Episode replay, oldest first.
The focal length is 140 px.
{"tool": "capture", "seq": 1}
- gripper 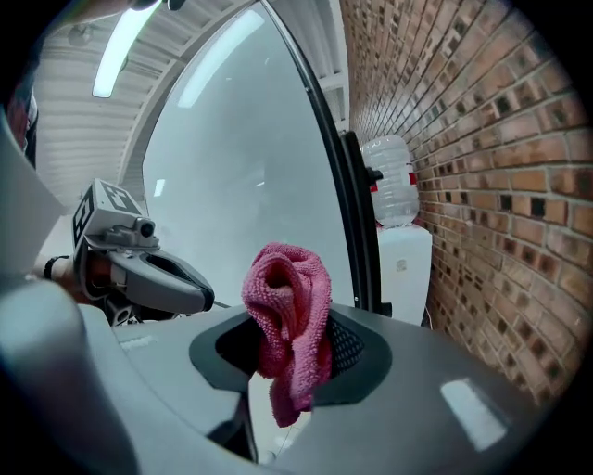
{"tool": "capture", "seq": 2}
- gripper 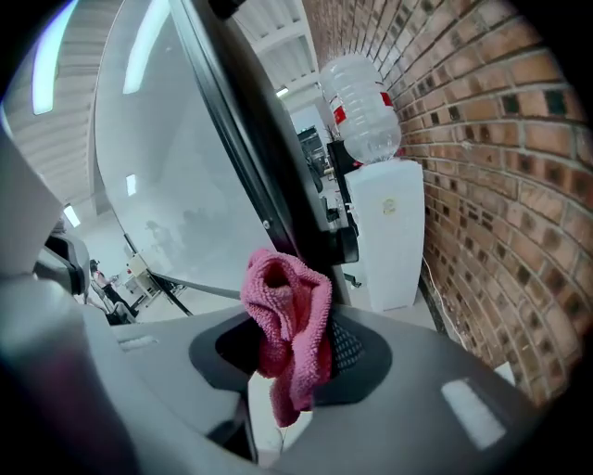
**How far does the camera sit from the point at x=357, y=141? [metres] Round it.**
Approximately 0.50 metres.

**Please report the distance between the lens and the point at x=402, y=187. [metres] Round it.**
Approximately 0.46 metres.

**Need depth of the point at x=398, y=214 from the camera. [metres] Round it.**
Approximately 0.51 metres.

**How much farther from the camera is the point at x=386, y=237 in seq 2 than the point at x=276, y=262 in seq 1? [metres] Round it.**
0.51 metres.

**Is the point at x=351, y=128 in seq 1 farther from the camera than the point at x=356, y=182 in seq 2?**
Yep.

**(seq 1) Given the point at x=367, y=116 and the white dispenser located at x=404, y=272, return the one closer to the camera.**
The white dispenser located at x=404, y=272.

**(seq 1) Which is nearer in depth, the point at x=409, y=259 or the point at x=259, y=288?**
The point at x=259, y=288.

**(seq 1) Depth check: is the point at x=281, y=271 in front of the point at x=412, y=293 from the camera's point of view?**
Yep.

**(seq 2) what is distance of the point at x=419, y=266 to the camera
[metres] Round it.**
Approximately 0.60 metres.

